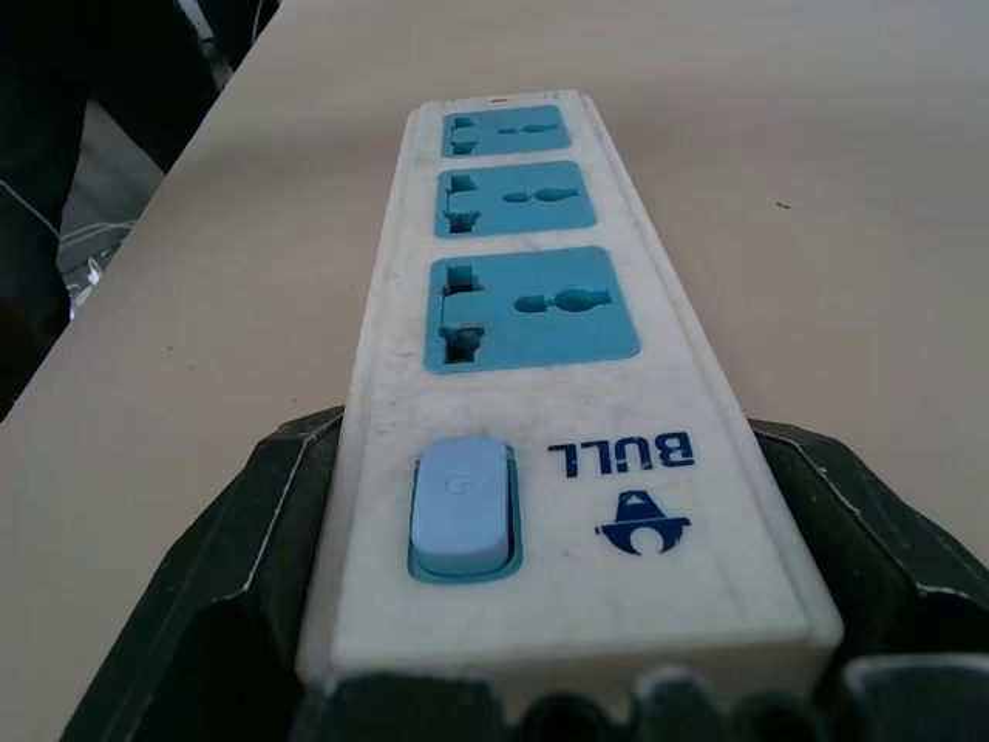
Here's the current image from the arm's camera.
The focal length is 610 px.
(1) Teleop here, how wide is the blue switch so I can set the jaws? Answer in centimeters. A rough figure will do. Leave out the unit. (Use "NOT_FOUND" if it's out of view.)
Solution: 1
